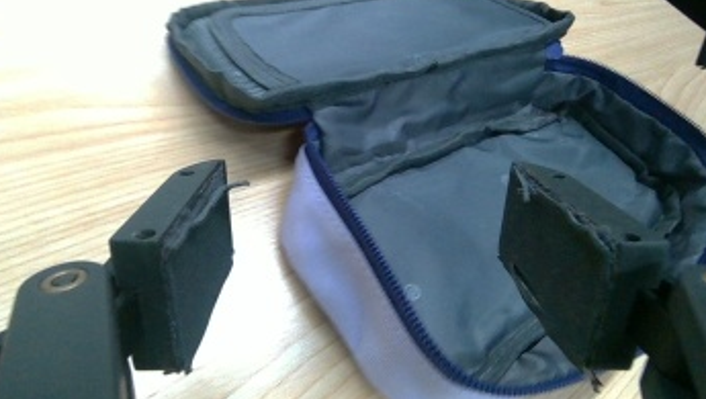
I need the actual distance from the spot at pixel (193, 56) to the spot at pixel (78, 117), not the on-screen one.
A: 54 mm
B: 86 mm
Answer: A
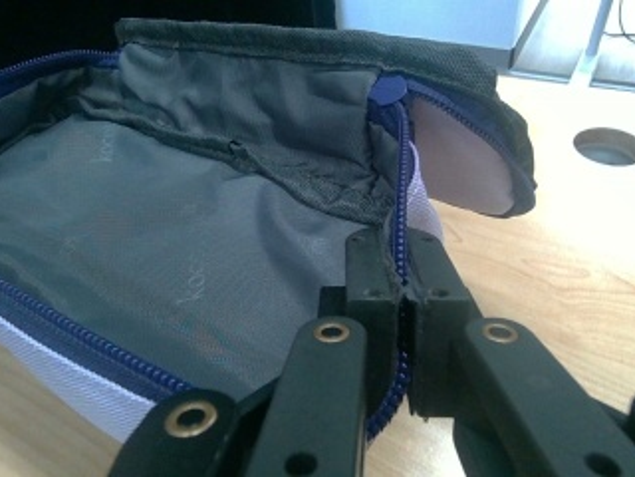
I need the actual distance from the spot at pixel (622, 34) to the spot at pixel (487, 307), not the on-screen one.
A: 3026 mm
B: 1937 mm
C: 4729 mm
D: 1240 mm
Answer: B
